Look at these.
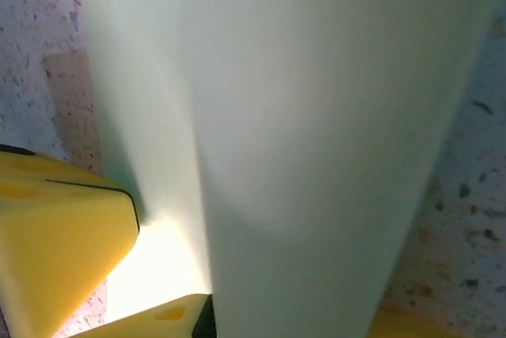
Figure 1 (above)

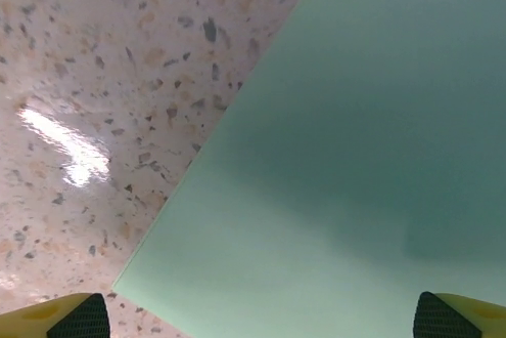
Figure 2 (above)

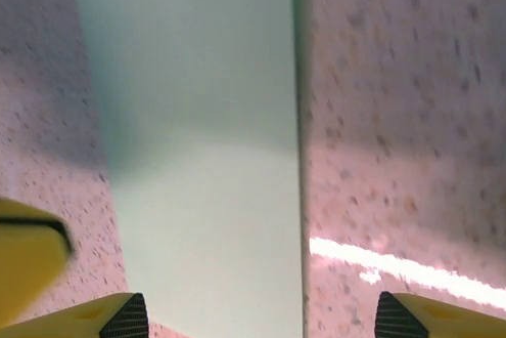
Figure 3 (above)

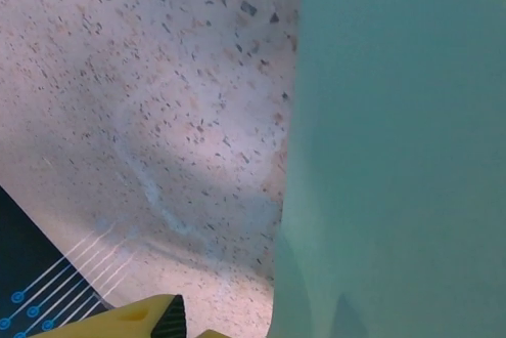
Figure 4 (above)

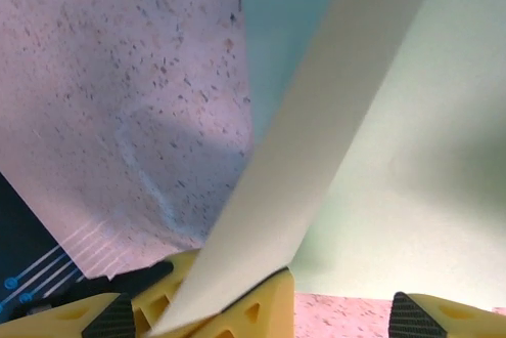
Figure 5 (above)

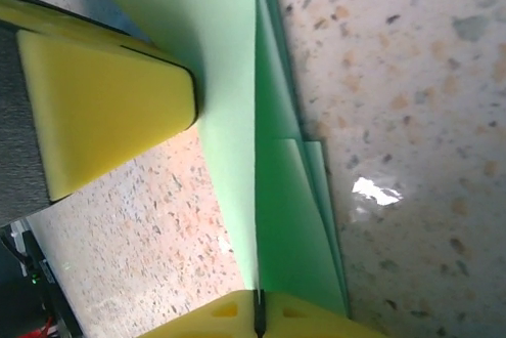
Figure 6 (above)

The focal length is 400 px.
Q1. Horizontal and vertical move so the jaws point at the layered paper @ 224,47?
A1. Left 0.3 in, then up 2.2 in

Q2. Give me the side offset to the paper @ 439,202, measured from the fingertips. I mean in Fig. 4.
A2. Right 1.5 in

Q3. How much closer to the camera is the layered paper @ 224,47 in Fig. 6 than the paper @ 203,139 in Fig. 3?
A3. 2.1 in

